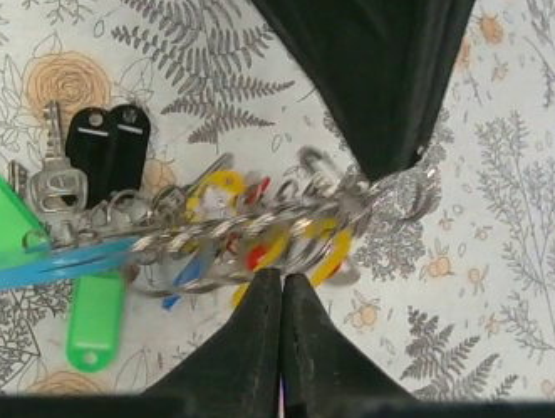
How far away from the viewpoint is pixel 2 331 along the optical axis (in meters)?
0.280

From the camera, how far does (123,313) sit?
11.93 inches

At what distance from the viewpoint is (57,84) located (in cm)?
30.5

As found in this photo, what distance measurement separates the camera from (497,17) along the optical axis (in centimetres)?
43.5

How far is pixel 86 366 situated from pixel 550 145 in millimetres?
328

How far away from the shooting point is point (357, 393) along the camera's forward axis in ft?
0.269

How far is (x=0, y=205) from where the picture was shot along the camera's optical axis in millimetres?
280

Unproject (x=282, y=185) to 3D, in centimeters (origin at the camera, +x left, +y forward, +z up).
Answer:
(-0.3, 34.4, 1.2)

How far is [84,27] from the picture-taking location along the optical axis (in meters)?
0.314

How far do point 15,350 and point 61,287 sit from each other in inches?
1.25

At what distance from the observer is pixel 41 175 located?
0.967 feet

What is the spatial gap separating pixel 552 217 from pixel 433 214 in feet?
0.325

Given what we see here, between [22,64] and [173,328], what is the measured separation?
140 millimetres

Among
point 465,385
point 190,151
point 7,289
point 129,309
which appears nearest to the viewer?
point 7,289

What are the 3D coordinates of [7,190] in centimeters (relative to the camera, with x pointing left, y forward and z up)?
(11.6, 28.2, 0.8)

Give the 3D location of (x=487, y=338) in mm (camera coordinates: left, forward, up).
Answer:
(-126, 392, -78)

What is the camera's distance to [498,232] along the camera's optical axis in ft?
1.339

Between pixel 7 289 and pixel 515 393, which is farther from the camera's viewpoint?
pixel 515 393

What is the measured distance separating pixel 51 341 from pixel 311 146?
164mm

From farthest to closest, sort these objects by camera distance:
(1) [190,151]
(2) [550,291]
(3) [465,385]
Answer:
(2) [550,291] > (3) [465,385] > (1) [190,151]

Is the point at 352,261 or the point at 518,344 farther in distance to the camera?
the point at 518,344

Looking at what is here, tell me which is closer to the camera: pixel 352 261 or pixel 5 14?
pixel 5 14

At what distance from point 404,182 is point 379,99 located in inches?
8.99
